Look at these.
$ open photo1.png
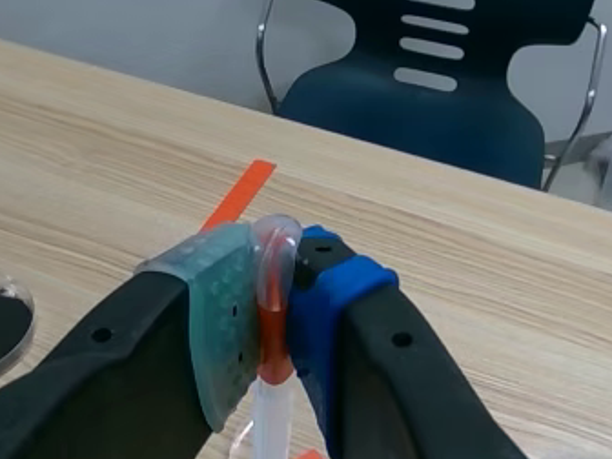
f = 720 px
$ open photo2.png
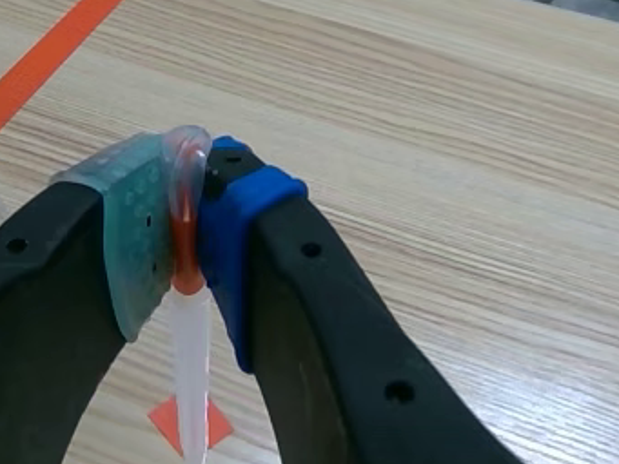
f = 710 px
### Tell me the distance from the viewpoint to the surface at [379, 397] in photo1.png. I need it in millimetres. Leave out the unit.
81

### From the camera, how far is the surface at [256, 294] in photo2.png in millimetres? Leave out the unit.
99

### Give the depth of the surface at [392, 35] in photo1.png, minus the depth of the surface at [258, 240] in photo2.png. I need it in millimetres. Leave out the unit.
1052

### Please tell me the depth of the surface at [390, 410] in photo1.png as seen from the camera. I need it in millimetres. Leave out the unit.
76

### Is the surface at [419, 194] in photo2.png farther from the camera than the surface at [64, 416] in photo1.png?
yep

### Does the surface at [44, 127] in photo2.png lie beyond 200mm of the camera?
yep

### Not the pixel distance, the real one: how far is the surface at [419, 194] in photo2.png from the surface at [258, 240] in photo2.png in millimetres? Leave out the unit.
219

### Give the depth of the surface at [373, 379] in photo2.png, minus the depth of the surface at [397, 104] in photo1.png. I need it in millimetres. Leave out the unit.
-1077

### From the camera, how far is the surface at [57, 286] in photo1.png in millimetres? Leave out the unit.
491

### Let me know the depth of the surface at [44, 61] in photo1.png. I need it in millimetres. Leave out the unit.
687

